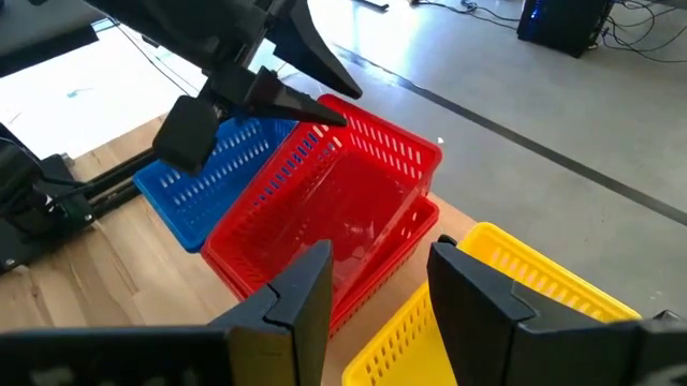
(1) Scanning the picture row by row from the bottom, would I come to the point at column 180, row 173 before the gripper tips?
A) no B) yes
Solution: A
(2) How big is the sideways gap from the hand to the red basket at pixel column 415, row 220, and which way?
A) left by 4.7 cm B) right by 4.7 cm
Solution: B
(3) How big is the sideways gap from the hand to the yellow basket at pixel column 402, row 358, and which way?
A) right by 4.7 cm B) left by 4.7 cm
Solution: A
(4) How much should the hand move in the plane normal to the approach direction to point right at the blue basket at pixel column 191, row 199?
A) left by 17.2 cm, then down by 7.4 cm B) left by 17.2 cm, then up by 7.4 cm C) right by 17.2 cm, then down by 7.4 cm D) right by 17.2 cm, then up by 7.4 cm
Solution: A
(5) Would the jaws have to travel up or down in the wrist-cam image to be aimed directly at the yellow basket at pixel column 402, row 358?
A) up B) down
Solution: B
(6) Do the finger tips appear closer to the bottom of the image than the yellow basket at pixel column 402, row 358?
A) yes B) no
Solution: B
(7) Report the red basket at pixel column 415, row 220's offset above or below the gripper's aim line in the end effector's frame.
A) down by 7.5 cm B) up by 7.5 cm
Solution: A
